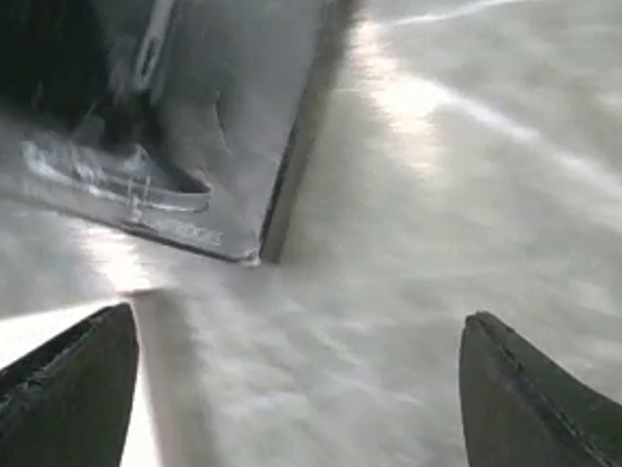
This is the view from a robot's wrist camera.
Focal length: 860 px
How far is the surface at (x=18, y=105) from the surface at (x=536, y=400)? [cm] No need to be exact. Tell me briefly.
Estimated: 13 centimeters.
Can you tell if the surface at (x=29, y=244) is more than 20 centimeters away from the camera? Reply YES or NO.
YES
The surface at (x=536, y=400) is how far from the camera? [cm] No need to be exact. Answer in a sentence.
I'd estimate 10 centimeters.
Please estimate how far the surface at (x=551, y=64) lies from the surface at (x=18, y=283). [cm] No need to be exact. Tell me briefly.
Straight line: 21 centimeters.
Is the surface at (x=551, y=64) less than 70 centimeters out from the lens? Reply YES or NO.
YES
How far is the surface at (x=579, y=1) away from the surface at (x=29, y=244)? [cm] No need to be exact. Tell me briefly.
approx 22 centimeters
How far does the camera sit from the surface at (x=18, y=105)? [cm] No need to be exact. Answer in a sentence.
It's about 18 centimeters away.
